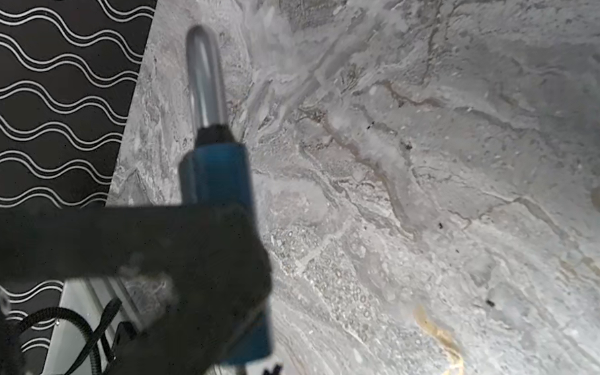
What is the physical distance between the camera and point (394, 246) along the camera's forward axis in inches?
9.74

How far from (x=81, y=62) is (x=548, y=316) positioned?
0.532 m

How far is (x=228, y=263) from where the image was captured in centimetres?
7.0

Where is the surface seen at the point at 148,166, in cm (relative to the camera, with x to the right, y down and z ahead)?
(-16.4, -2.2, 46.5)

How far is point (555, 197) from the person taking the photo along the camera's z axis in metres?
0.197

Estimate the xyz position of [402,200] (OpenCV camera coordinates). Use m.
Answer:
(0.052, 0.005, 0.246)

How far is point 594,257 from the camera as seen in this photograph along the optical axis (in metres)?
0.186

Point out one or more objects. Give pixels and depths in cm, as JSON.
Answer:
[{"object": "key", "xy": [218, 179], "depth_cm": 7.7}]

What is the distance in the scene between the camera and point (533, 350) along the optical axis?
19.9 centimetres

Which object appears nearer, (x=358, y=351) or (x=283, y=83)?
(x=358, y=351)

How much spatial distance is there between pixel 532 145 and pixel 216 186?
0.170 meters

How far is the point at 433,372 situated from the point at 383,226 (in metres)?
0.068

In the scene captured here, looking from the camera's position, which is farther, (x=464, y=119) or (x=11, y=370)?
(x=464, y=119)

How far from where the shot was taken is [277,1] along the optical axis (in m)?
0.336

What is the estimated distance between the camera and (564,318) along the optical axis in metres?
0.192

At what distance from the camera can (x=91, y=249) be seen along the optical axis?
63 mm

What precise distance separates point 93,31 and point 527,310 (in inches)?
20.69

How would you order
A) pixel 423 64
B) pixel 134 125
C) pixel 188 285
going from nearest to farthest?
1. pixel 188 285
2. pixel 423 64
3. pixel 134 125
